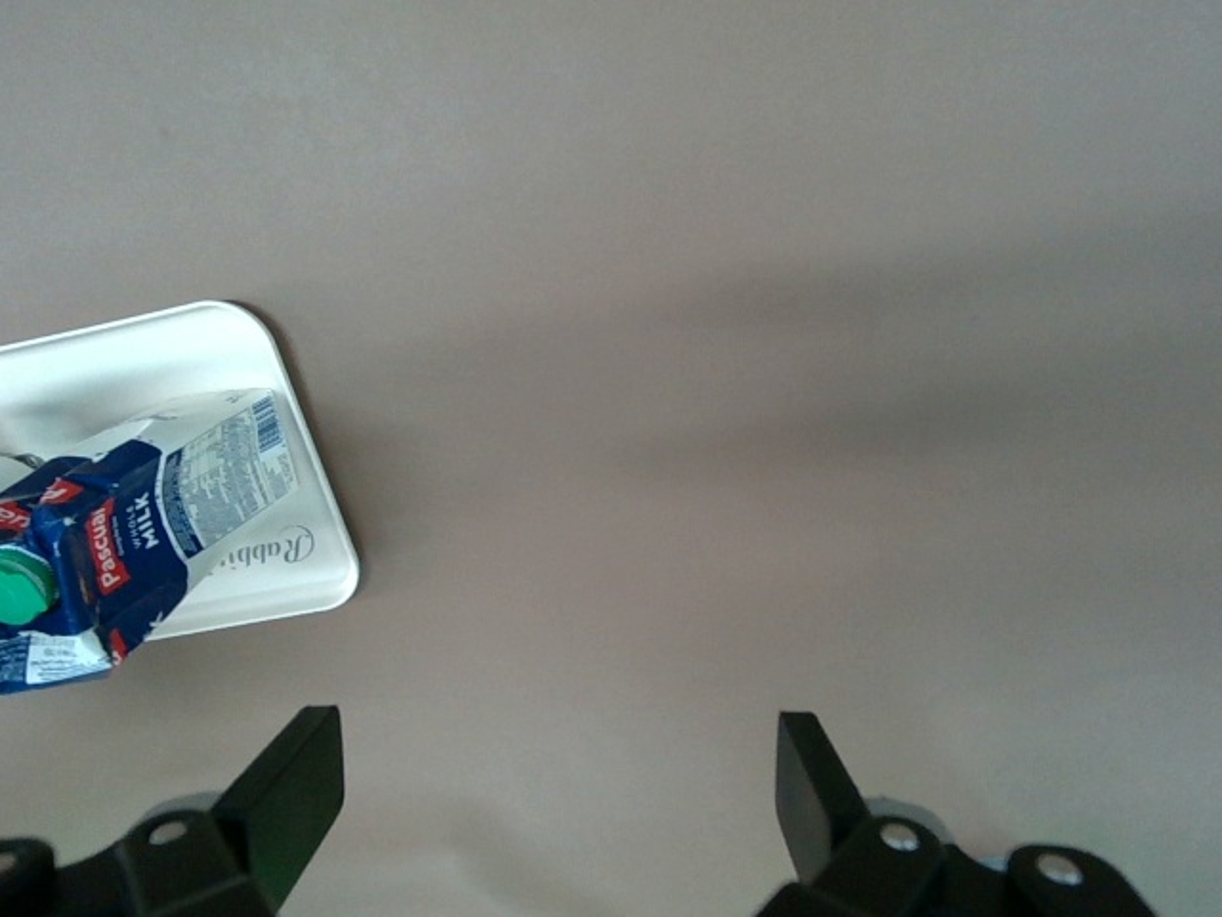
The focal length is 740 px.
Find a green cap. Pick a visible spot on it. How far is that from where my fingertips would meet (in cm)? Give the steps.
Where the fingertips would meet: at (567, 730), depth: about 16.4 cm
Green cap: at (27, 581), depth: about 29.6 cm
Ahead = object depth - fingertip depth = 29.6 - 16.4 = 13.2 cm
Right of the fingertips: about -22.7 cm
Down from the fingertips: about -1.1 cm
Distance = sqrt(ahead^2 + right^2 + down^2) = sqrt(13.2^2 + (-22.7)^2 + (-1.1)^2) = 26.3 cm
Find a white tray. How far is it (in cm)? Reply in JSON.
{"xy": [73, 383], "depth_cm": 46.5}
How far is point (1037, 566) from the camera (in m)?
0.50
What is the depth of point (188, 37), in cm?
39.4
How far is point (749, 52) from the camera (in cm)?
39.1
